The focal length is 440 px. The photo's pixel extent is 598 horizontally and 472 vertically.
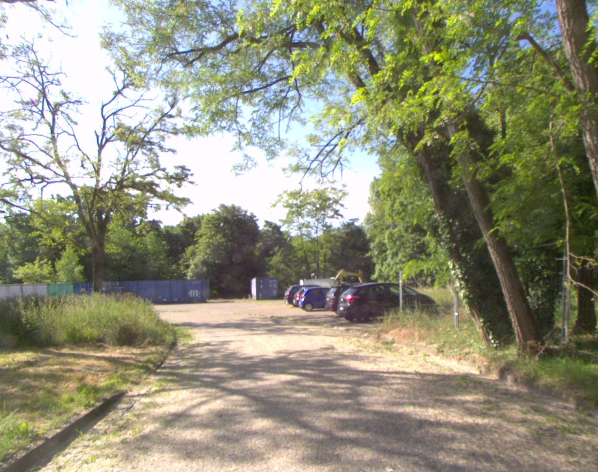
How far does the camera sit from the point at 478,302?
7.79m

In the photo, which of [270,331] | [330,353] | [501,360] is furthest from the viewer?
[270,331]

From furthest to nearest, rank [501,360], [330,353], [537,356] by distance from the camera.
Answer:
[330,353], [501,360], [537,356]

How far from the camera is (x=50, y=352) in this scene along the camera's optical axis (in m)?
12.2

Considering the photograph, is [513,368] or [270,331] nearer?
[513,368]

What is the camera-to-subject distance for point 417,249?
3869cm

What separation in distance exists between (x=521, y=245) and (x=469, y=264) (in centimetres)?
106

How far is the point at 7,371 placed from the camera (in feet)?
28.0

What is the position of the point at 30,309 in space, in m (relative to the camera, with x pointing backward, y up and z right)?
(-13.72, -2.34, -8.27)

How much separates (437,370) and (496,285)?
197 centimetres

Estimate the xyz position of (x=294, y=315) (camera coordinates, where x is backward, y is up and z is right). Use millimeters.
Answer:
(-24914, -4625, -155)

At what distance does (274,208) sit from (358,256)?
4689cm

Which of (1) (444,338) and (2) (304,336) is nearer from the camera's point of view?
(1) (444,338)

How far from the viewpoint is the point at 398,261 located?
41185 mm

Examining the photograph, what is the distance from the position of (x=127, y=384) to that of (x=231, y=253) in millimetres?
57461

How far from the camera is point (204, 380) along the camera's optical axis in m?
8.13

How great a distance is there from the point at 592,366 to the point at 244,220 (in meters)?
59.8

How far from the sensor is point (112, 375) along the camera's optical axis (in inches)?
338

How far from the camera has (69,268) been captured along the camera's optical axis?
51783 millimetres

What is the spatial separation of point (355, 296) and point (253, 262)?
45.9 m

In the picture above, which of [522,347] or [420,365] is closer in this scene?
[522,347]

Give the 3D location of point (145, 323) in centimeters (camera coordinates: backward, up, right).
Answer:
(-1363, -277, -475)

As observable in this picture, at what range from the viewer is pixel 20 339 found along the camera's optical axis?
1227 cm
